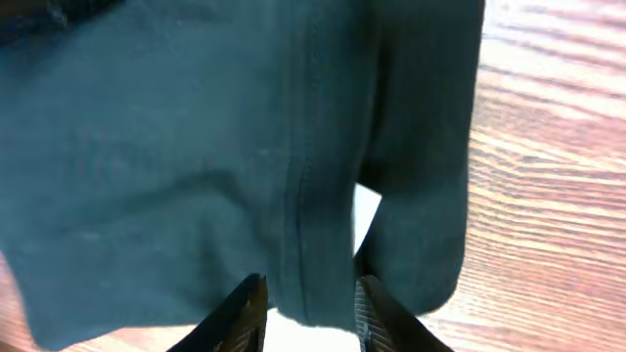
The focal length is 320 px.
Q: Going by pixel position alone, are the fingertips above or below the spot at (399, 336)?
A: Above
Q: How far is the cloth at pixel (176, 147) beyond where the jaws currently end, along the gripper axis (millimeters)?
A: Around 83 mm
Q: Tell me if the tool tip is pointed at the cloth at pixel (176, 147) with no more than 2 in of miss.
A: No
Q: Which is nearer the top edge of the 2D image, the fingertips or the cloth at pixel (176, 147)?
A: The cloth at pixel (176, 147)
